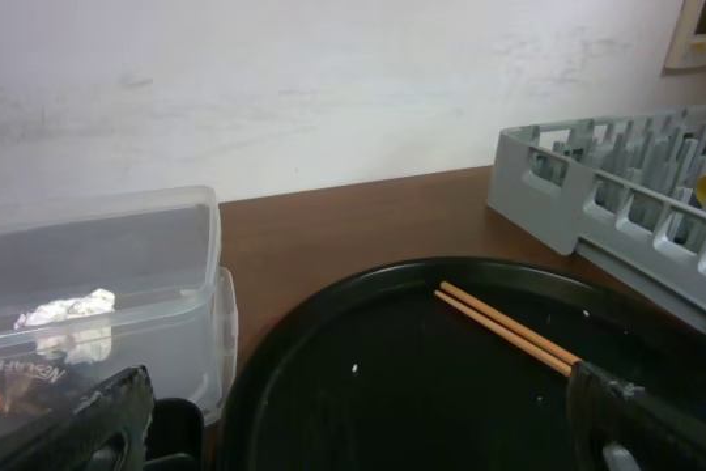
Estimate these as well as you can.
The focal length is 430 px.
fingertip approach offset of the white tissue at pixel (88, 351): 4.2 inches.
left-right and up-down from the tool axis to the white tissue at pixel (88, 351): 5.9 inches left / 3.4 inches down.
